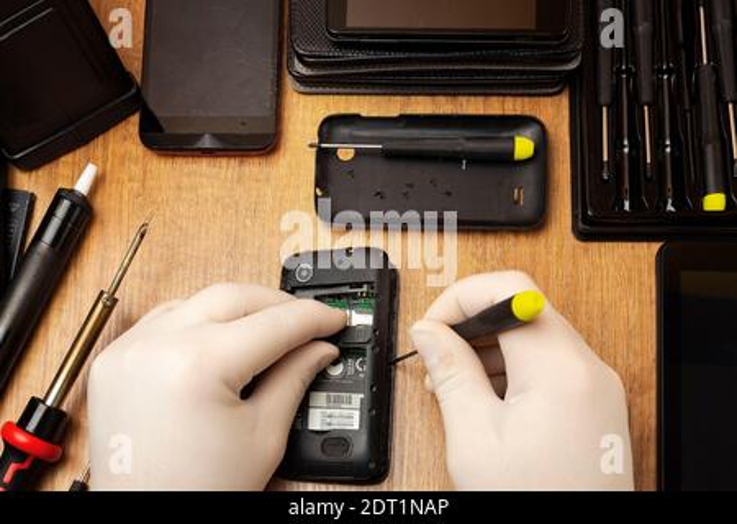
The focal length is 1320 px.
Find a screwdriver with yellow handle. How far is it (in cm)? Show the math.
Location: (449, 148)
Endpoints: (310, 146), (534, 149)
Apparent size = √((534 - 310)² + (149 - 146)²) = 224 px
Physical size ≈ 12.1 cm
Distance = focal length × physical size / apparent size = 1320 × 12.1 / 224 = 71.3 cm
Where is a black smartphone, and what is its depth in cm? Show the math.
Location: (352, 379)
Endpoints: (341, 482), (352, 249)
Apparent size = √((352 - 341)² + (482 - 249)²) = 233 px
Physical size ≈ 12.1 cm
Distance = focal length × physical size / apparent size = 1320 × 12.1 / 233 = 68.5 cm
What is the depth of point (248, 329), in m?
0.655
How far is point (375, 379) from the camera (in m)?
0.688
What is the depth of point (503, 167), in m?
0.716
